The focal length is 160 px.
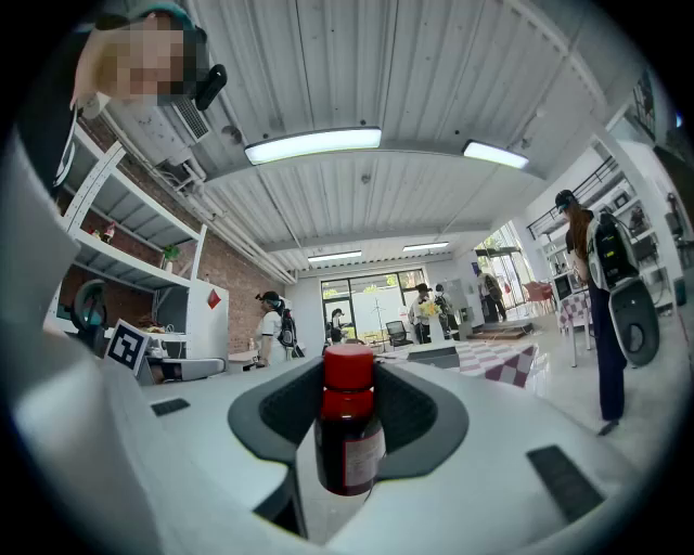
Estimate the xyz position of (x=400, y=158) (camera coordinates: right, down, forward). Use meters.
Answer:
(0.728, -1.522, 1.876)

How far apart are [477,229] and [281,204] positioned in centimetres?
461.2

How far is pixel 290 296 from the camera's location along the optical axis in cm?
493.4

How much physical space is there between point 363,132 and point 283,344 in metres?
2.345

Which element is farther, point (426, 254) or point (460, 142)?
point (426, 254)

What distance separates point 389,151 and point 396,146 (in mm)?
151

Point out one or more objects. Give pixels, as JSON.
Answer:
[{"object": "bottle", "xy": [349, 439]}]

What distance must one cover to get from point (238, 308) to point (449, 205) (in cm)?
458.3

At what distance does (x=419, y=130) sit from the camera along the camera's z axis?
148.1 centimetres

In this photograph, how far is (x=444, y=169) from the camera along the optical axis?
2.035 meters

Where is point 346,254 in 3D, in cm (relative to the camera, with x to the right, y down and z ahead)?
(0.5, -41.3, 366.8)

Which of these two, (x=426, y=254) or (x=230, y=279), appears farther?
(x=426, y=254)

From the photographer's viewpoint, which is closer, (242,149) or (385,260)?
(242,149)

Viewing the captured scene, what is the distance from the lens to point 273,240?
3420 millimetres

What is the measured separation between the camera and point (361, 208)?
9.277 feet

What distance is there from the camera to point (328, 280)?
5059 millimetres

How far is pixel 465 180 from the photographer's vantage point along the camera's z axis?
2.220 m

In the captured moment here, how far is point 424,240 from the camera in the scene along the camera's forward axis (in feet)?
14.278
